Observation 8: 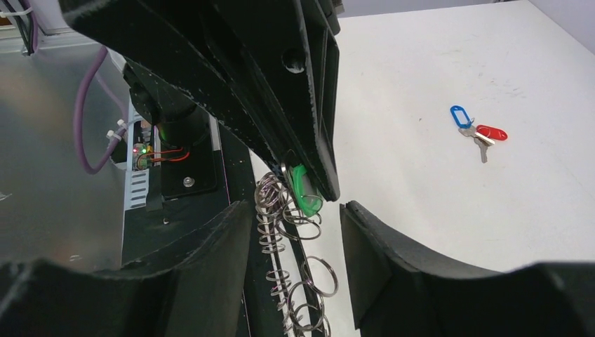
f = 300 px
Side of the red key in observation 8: right.
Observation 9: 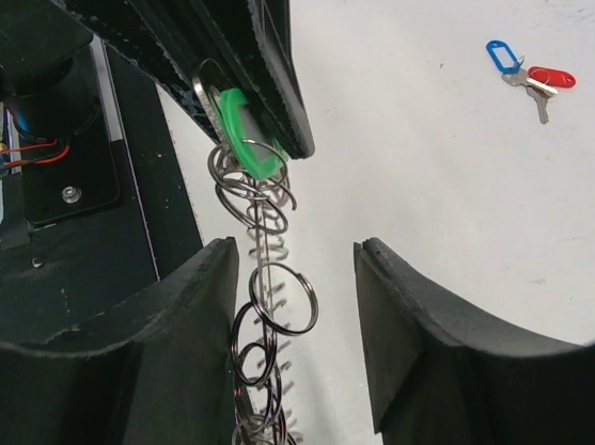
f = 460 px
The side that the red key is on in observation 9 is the right.
